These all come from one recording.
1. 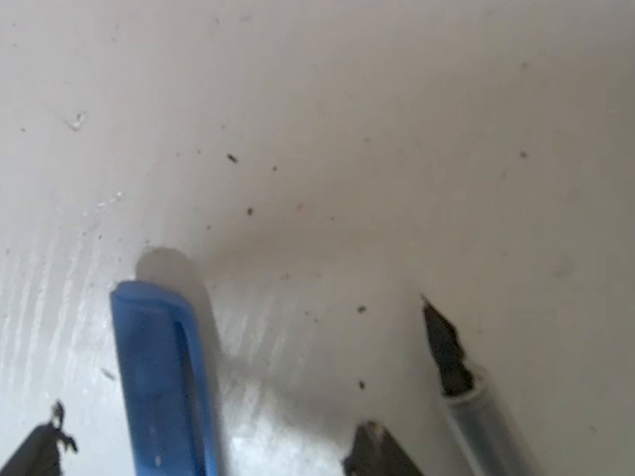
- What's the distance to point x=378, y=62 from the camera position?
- About 0.093 m.
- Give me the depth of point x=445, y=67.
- Estimated at 0.093 m.
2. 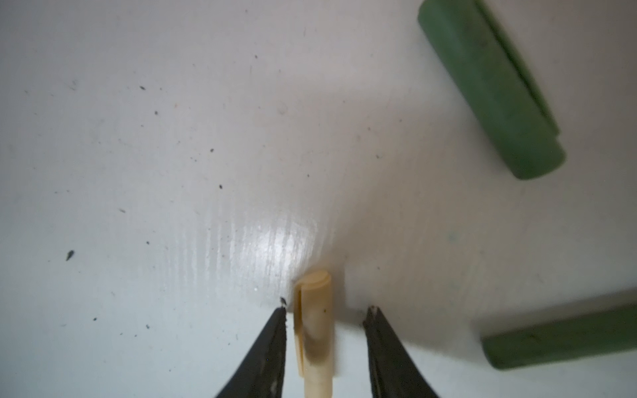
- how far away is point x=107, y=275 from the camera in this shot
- It's 0.115 m away.
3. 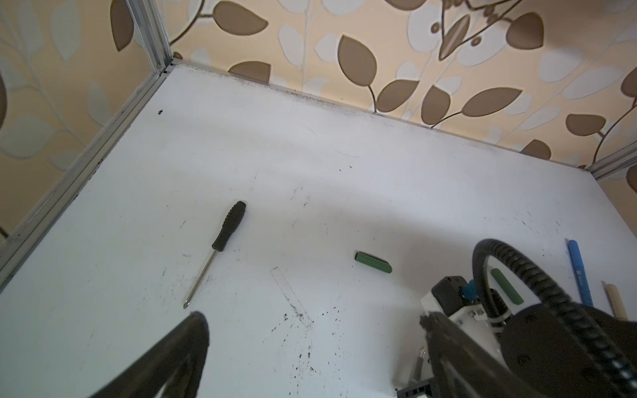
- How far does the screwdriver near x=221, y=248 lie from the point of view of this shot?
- Somewhere near 0.303 m.
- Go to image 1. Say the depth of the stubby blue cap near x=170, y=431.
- Roughly 0.109 m from the viewpoint.
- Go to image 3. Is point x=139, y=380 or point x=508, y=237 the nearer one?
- The closer one is point x=139, y=380.
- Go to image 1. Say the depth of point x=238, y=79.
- Roughly 0.095 m.
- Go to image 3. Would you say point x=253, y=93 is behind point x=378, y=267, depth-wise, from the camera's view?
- yes
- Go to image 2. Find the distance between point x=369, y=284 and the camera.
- Looks like 0.096 m.
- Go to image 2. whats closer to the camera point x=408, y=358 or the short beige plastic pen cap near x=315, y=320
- Point x=408, y=358.
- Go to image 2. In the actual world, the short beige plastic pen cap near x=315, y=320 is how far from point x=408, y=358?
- Looks like 0.038 m.
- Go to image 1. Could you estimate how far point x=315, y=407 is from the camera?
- I'd say 0.114 m.
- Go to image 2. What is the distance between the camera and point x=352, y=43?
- Depth: 0.075 m.
